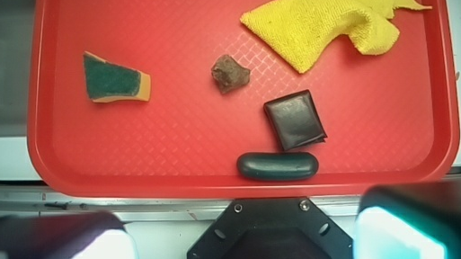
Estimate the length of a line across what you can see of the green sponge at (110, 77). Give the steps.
Actual size ≈ 5.5 cm
Edges: (85, 77), (149, 77)
Apparent size = 149 - 85 = 64 px
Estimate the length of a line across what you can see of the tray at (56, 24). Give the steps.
Actual size ≈ 40.8 cm
Edges: (33, 50), (451, 43)
Apparent size = sqrt((451 - 33)^2 + (50 - 43)^2) = 418 px
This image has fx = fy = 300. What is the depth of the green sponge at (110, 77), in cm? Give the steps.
Depth = focal length * actual size / apparent size = 300 * 5.5 / 64 = 25.8 cm
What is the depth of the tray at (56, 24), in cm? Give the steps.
Depth = focal length * actual size / apparent size = 300 * 40.8 / 418 = 29.3 cm
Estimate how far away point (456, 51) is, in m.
0.29
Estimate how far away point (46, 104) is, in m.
0.28
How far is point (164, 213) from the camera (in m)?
0.27
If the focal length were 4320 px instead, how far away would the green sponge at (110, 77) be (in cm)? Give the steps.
Depth = focal length * actual size / apparent size = 4320 * 5.5 / 64 = 371.2 cm
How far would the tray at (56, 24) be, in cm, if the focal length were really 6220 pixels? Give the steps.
Depth = focal length * actual size / apparent size = 6220 * 40.8 / 418 = 607.1 cm
